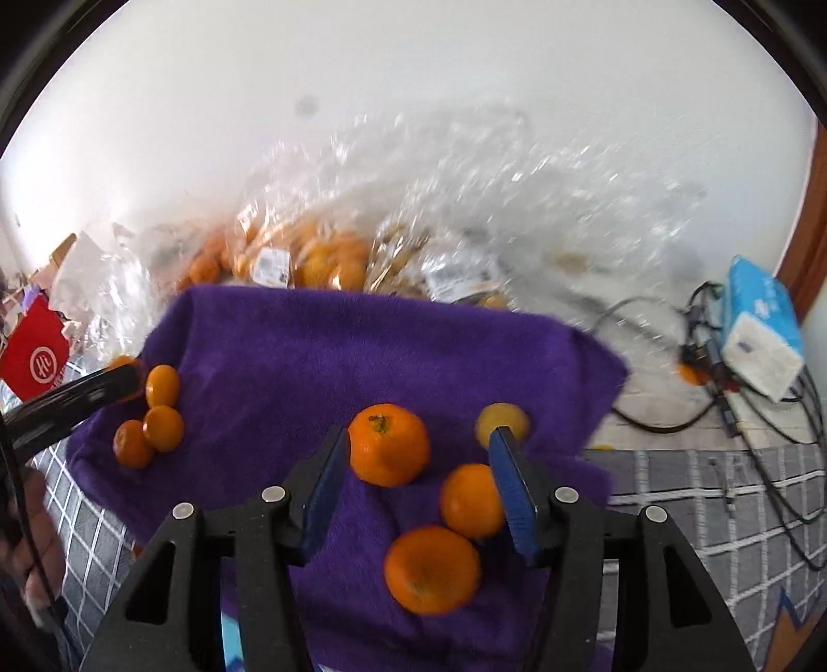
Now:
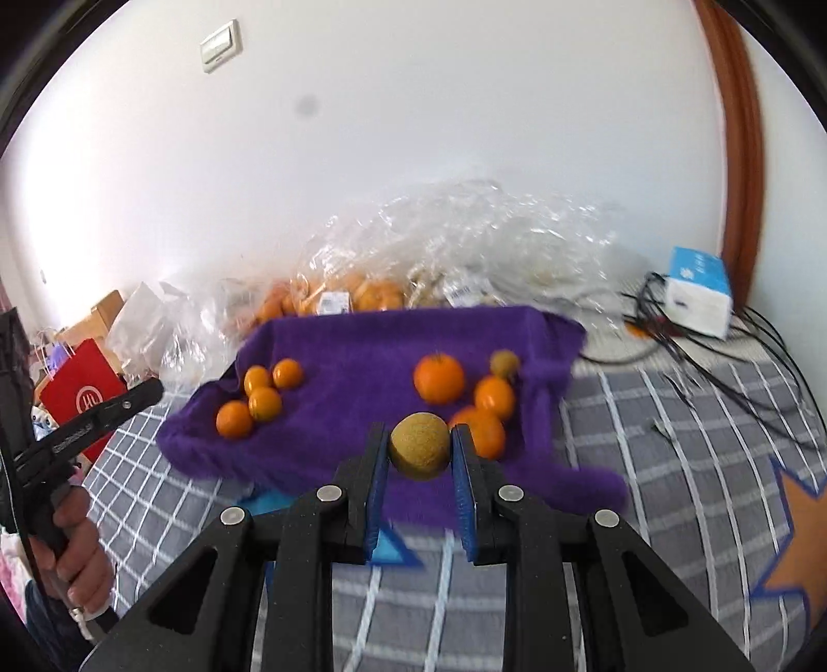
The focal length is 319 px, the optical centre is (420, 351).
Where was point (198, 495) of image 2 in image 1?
[110, 532]
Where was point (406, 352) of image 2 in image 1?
[356, 366]
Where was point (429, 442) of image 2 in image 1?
moved
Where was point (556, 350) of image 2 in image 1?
[583, 401]
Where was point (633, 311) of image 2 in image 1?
[684, 339]
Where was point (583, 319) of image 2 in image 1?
[622, 344]
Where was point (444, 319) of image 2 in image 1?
[418, 320]
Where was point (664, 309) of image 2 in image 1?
[722, 346]
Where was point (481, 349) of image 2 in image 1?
[469, 380]
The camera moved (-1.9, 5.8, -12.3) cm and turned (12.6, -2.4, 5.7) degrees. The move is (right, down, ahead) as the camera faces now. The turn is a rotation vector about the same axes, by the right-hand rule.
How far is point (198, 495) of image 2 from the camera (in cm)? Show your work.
In image 1: (110, 532)
Lens distortion: too large to triangulate
Depth ≈ 22.3 cm
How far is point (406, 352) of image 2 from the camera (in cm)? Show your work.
In image 1: (356, 366)
Lens distortion: small
With the camera's turn undone = (356, 366) rotated by (-12.6, 2.4, -5.7) degrees = (373, 444)
Parallax in y = 444 - 352 = 92 px
Pixels from centre = 444 - 351 = 93 px
Depth = (focal length · move down - pixels from centre · move ahead) / parallax = (319 · 5.8 - 93 · (-12.3)) / 92 = (1850.2 - (-1143.9)) / 92 = 2994.1 / 92 = 32.5 cm
